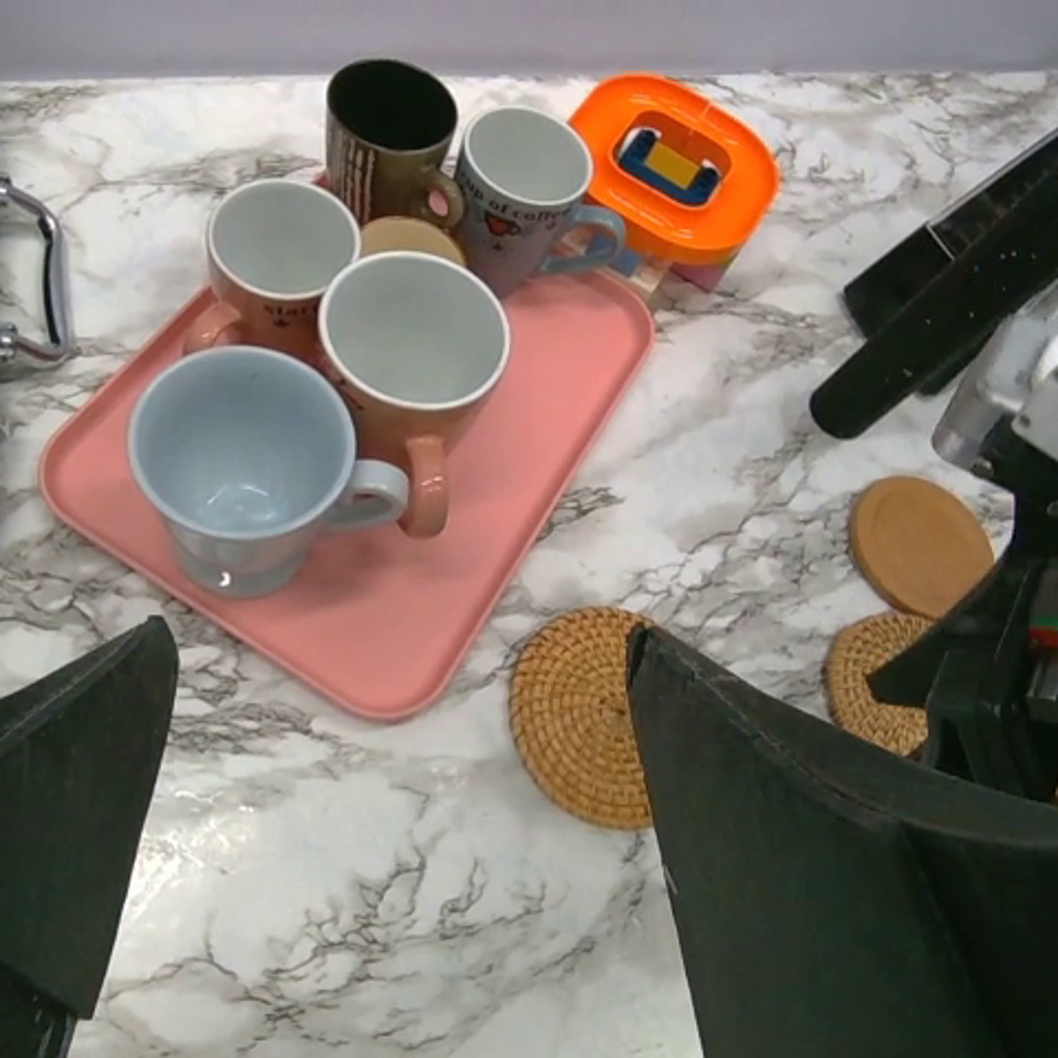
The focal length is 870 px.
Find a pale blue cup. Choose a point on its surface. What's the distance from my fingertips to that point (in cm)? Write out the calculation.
Where the fingertips would meet: pixel (398, 648), depth ~ 14.9 cm
Pale blue cup: pixel (525, 164), depth ~ 45.8 cm
Forward = object depth - fingertip depth = 45.8 - 14.9 = 30.9 cm
Right of the fingertips ~ 5.4 cm
Down from the fingertips ~ -21.8 cm
Straight-line distance = sqrt(forward**2 + right**2 + down**2) = sqrt(30.9**2 + 5.4**2 + (-21.8)**2) = 38.2 cm
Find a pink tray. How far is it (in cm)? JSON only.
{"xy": [382, 611], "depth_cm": 41.8}
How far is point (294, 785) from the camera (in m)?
0.38
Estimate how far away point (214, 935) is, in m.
0.35
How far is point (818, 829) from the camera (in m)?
0.08
